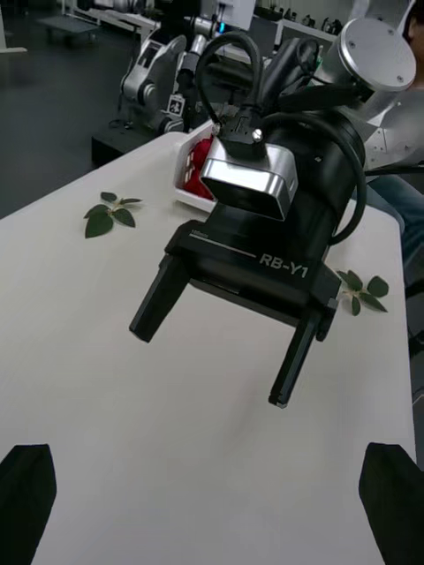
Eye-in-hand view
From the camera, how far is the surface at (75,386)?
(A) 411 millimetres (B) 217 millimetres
A
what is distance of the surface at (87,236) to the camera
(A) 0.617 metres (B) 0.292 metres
A
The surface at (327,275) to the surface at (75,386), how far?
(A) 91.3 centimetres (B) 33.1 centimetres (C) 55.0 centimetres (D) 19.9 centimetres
B
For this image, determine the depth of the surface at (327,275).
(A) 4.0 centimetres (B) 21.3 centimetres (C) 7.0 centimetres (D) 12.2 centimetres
B
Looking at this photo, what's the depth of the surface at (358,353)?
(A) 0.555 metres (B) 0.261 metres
A
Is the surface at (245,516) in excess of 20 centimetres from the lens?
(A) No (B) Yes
B
